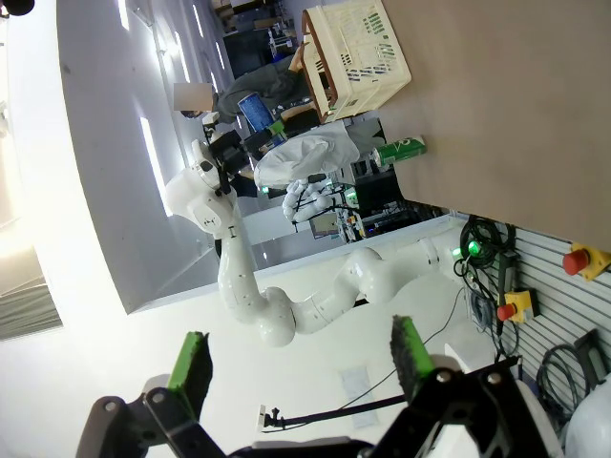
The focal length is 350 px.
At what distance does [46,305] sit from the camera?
7.356 feet

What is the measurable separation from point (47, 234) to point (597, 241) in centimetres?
285.5

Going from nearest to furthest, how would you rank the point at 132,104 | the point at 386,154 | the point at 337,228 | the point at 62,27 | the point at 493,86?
the point at 493,86 < the point at 386,154 < the point at 62,27 < the point at 132,104 < the point at 337,228

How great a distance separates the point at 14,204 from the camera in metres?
2.165

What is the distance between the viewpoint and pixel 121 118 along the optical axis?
9.152 feet

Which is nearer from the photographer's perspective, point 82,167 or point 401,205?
point 82,167

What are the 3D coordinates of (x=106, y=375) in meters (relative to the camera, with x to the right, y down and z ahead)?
(-1.497, 1.045, 2.127)

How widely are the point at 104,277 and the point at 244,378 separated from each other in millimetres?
1186

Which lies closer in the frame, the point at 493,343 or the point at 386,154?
the point at 386,154

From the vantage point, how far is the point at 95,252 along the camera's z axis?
207.3cm

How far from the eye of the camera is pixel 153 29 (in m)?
3.779

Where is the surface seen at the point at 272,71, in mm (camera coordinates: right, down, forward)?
(-197, -976, 1864)

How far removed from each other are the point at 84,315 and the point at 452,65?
8.606ft

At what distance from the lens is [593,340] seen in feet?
1.562

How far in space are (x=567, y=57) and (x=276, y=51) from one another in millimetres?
7399

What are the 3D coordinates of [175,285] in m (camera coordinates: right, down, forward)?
(-1.289, 0.489, 3.198)

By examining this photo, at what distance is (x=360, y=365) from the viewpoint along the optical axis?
2006 mm

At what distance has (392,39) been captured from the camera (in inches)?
28.92

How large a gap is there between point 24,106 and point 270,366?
2603 millimetres

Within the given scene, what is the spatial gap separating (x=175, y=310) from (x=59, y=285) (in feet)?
3.254

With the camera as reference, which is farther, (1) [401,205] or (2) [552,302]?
(1) [401,205]

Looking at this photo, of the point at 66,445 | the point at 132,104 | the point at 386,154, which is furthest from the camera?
the point at 132,104

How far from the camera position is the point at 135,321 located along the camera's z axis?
2.113 meters
